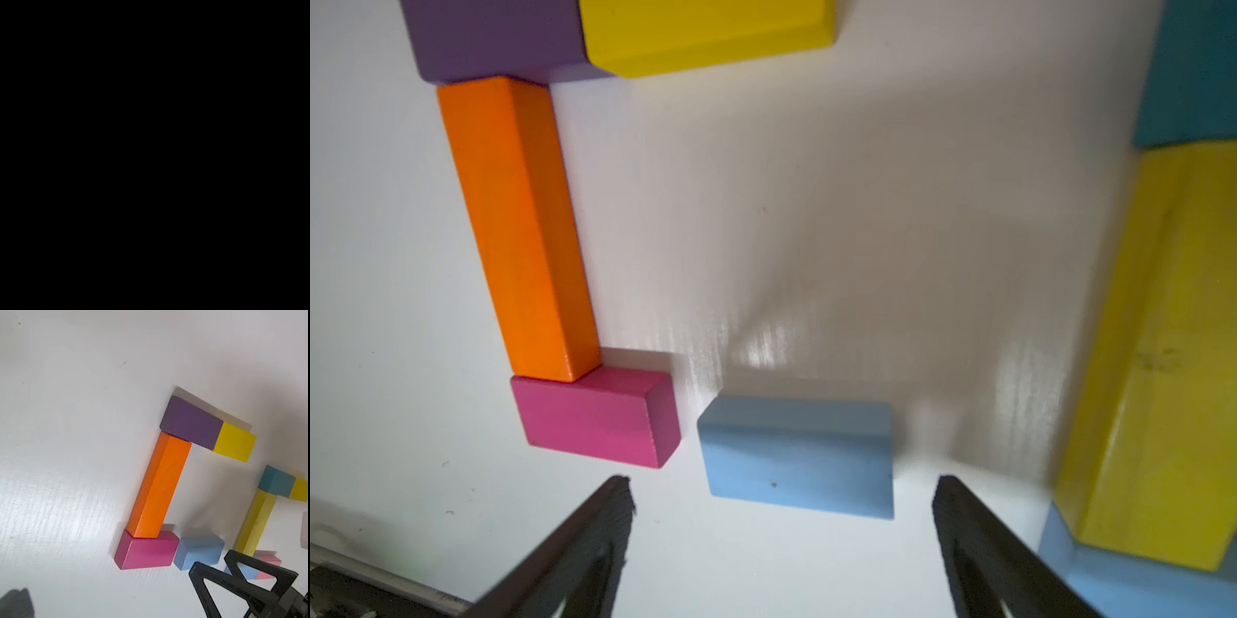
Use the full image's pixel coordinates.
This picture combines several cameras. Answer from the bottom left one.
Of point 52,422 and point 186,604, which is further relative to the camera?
point 186,604

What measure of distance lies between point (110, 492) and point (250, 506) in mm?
207

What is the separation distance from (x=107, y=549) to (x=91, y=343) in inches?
6.36

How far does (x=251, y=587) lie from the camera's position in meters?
0.257

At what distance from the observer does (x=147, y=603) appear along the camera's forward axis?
32.2cm

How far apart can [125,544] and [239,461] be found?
0.155m

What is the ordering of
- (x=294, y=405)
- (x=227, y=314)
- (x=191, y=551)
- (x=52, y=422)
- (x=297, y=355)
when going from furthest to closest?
1. (x=294, y=405)
2. (x=297, y=355)
3. (x=191, y=551)
4. (x=227, y=314)
5. (x=52, y=422)

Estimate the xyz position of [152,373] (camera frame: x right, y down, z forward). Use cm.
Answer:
(0.0, -6.8, 23.0)

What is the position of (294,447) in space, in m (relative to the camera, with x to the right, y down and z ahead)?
(0.195, -0.022, 0.391)

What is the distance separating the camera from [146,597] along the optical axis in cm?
31.8

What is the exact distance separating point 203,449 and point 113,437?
102mm

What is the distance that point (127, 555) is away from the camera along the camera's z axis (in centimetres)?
26.2

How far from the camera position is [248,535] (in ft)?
1.224

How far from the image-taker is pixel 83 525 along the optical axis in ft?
0.799

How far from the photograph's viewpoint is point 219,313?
245 mm

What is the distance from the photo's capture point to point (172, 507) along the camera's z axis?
0.964ft

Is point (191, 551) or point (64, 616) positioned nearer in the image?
point (64, 616)
